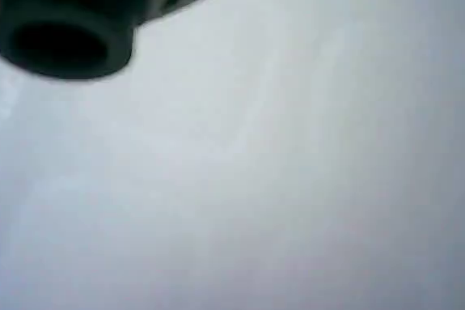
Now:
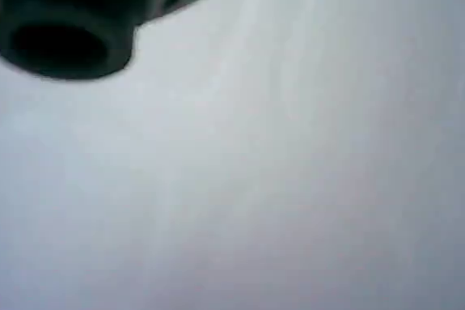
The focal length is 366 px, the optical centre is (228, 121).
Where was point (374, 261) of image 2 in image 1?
[356, 225]
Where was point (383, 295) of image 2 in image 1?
[366, 258]
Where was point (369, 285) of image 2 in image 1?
[352, 248]
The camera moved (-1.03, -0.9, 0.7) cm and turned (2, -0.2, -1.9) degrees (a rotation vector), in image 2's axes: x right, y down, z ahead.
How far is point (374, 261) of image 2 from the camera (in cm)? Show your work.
Same point in image 1: (356, 225)
Lens distortion: small
Corrected for the turn = (356, 225) rotated by (-2, 0.2, 1.9) degrees = (355, 243)
Parallax in x = 355 - 374 = -19 px
Pixels from centre = 355 - 228 = 127 px
Depth = (focal length × move right - pixels from centre × move ahead) / parallax = (366 × (-1.03) - 127 × 0.7) / (-19) = (-376.98 - 88.9) / (-19) = -465.88 / (-19) = 24.5 cm
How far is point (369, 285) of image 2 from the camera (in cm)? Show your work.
Same point in image 1: (352, 248)
Lens distortion: small
Corrected for the turn = (352, 248) rotated by (-2, 0.2, 1.9) degrees = (351, 267)
Parallax in x = 351 - 369 = -18 px
Pixels from centre = 351 - 228 = 123 px
Depth = (focal length × move right - pixels from centre × move ahead) / parallax = (366 × (-1.03) - 123 × 0.7) / (-18) = (-376.98 - 86.1) / (-18) = -463.08 / (-18) = 25.7 cm
